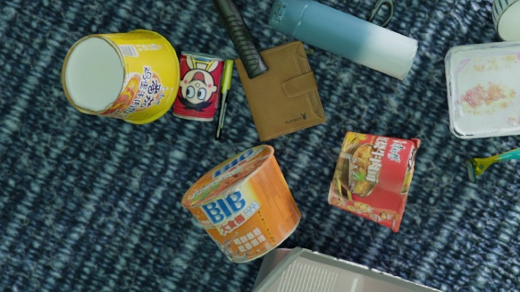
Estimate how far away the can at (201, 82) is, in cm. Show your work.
Endpoints: (203, 53), (193, 120)
Physical size ≈ 9.8 cm
Apparent size = √((203 - 193)² + (120 - 53)²) = 68 px
Focal length ≈ 820 px
Depth = focal length × physical size / apparent size = 820 × 9.8 / 68 = 118.2 cm
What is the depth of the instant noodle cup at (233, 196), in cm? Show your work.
Endpoints: (185, 209), (273, 148)
Physical size ≈ 15.3 cm
Apparent size = √((273 - 185)² + (209 - 148)²) = 107 px
Depth = focal length × physical size / apparent size = 820 × 15.3 / 107 = 117.3 cm
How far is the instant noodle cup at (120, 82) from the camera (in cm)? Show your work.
Endpoints: (61, 76), (180, 76)
Physical size ≈ 16.6 cm
Apparent size = 180 - 61 = 119 px
Depth = focal length × physical size / apparent size = 820 × 16.6 / 119 = 114.4 cm
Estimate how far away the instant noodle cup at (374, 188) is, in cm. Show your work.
Endpoints: (416, 138), (393, 231)
Physical size ≈ 13.9 cm
Apparent size = √((416 - 393)² + (231 - 138)²) = 96 px
Depth = focal length × physical size / apparent size = 820 × 13.9 / 96 = 118.7 cm
